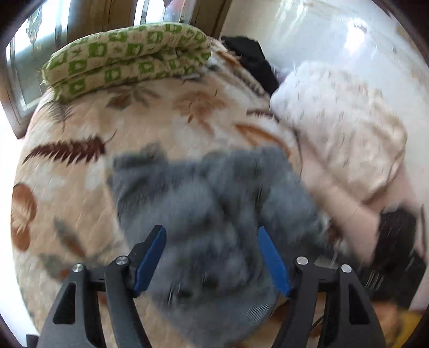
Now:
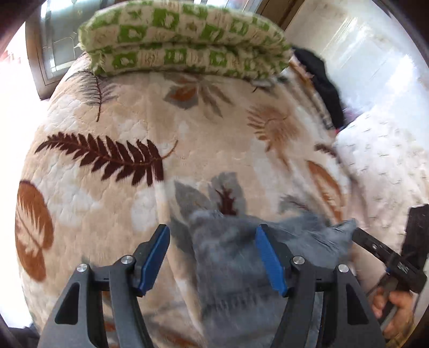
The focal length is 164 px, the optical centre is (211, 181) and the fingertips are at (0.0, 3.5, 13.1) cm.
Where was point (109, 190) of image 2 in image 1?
[71, 171]
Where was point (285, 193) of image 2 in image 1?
[207, 150]
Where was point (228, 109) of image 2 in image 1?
[155, 101]
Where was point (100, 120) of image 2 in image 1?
[65, 130]
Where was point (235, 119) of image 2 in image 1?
[161, 107]
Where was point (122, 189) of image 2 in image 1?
[79, 168]
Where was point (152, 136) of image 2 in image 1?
[98, 131]
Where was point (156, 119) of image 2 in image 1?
[100, 120]
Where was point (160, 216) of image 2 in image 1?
[103, 178]
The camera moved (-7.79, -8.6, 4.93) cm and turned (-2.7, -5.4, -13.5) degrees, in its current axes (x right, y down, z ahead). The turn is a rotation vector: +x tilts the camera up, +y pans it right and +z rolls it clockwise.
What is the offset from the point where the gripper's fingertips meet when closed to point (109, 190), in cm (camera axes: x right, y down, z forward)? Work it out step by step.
In image 1: (71, 171)
Lens distortion: too large to triangulate
Estimated depth ≈ 15.8 cm
Right of the camera ≈ -11.4 cm
Down from the camera ≈ 0.9 cm
Offset = (right, down, depth) - fingertips = (-11.4, 0.9, 15.8) - (0.0, 3.5, 13.1) = (-11.4, -2.6, 2.7) cm
Between the fingers? no
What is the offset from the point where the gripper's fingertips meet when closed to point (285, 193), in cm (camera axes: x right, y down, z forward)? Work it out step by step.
In image 1: (207, 150)
Lens distortion: too large to triangulate
Estimated depth ≈ 23.7 cm
Right of the camera ≈ 11.5 cm
Down from the camera ≈ 1.9 cm
Offset = (right, down, depth) - fingertips = (11.5, 1.9, 23.7) - (0.0, 3.5, 13.1) = (11.5, -1.6, 10.6) cm
Between the fingers? no
